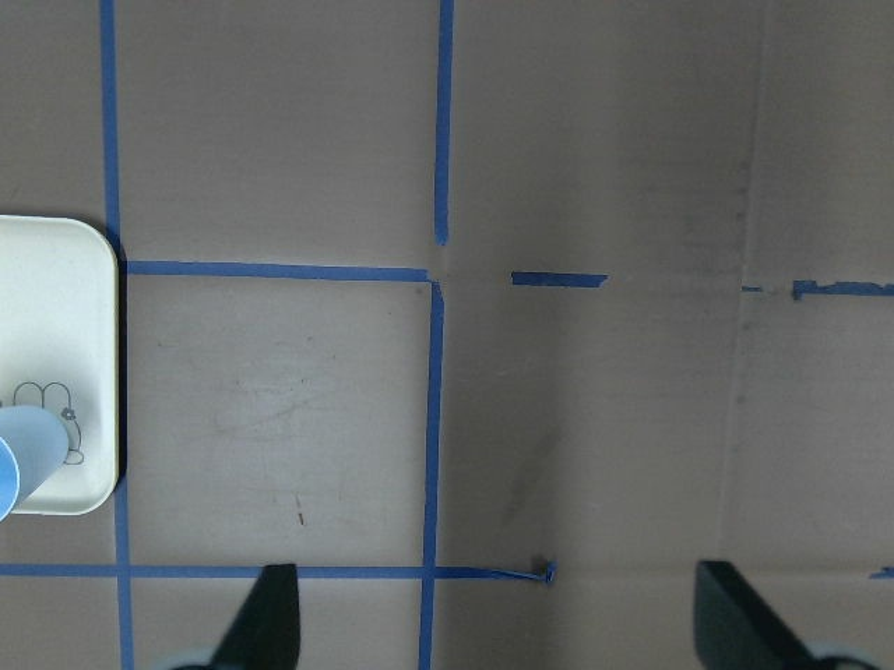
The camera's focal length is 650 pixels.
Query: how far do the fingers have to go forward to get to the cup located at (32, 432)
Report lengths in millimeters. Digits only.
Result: 281
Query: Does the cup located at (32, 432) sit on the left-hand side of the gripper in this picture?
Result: Yes
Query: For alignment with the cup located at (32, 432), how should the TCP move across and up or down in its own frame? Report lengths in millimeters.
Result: left 300 / down 37
